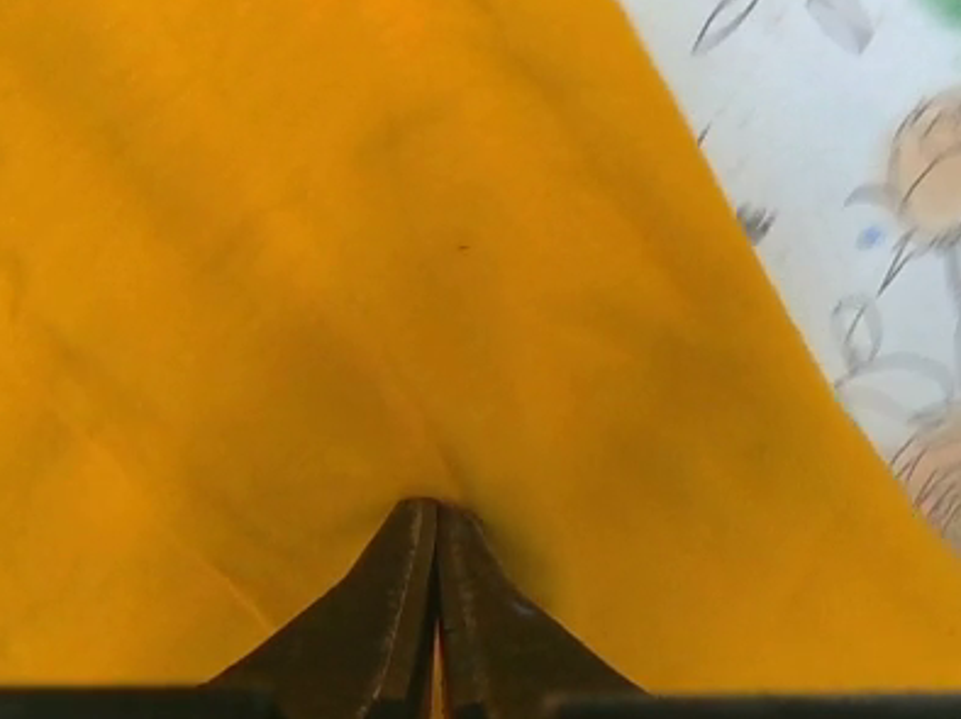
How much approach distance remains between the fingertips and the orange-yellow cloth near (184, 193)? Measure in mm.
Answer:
30mm
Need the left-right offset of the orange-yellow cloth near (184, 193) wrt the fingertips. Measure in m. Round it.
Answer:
0.04m left
